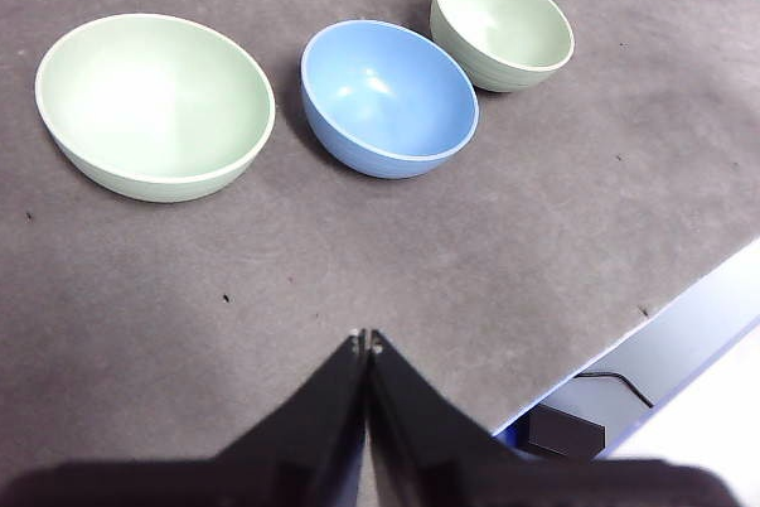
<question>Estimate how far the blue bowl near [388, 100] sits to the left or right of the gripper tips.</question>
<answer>right: 1.9 cm</answer>
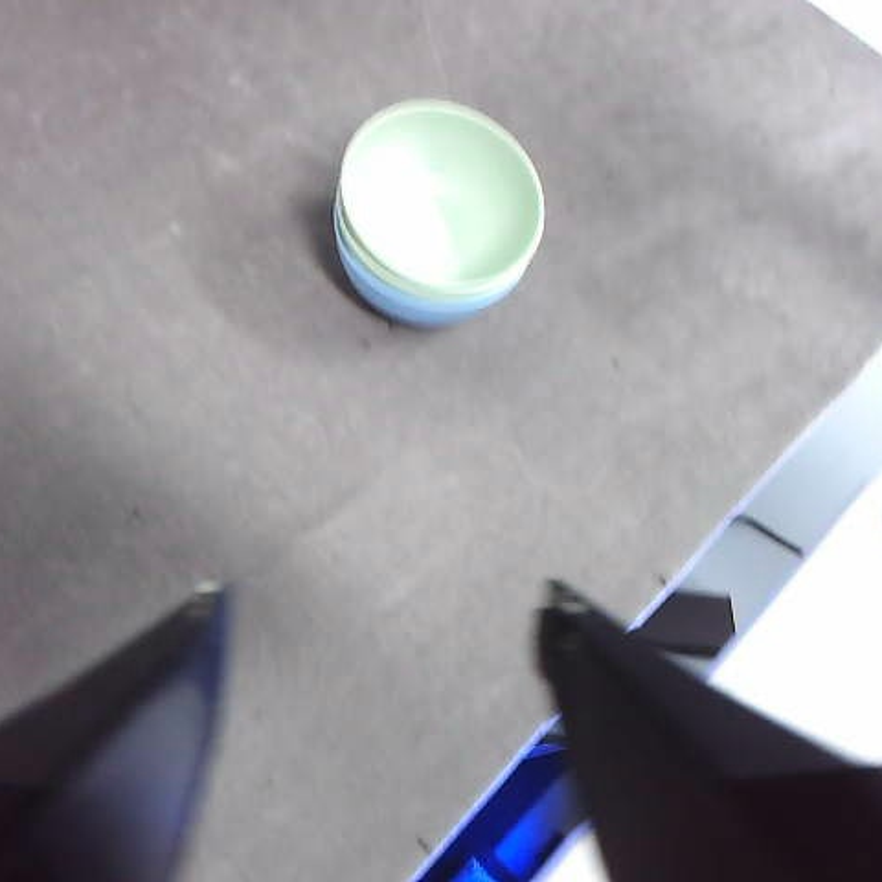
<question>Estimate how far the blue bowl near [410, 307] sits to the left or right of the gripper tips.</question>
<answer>right: 1.7 cm</answer>
